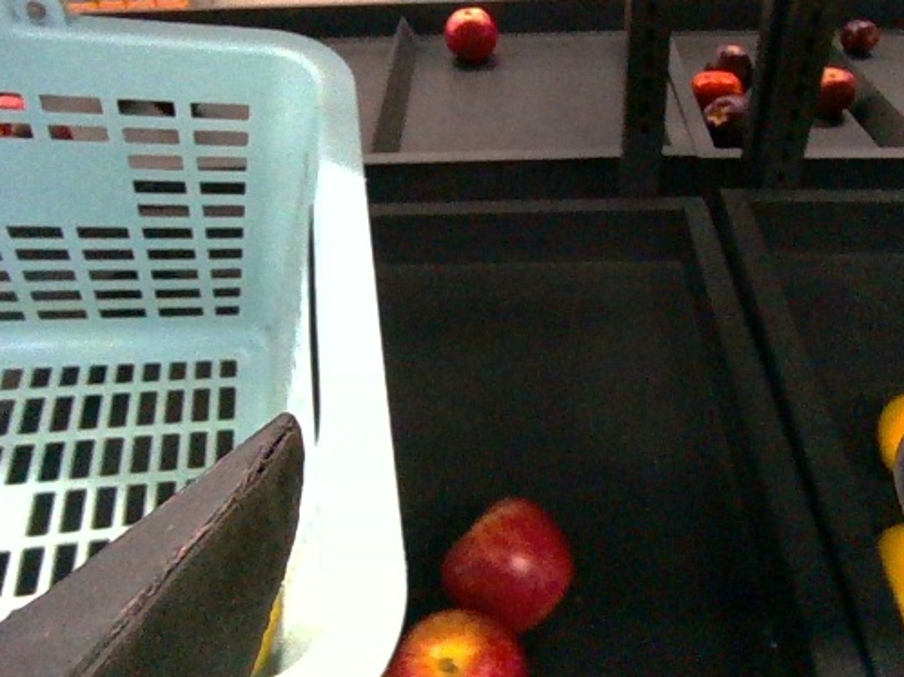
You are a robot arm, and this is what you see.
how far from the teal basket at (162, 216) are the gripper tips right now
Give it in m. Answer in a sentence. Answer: The straight-line distance between the gripper tips and the teal basket is 0.329 meters.
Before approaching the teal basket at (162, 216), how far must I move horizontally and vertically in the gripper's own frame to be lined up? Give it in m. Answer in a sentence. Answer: Aligning the claw with the teal basket at (162, 216) in gripper coordinates takes 0.197 meters to the left and 0.081 meters down.
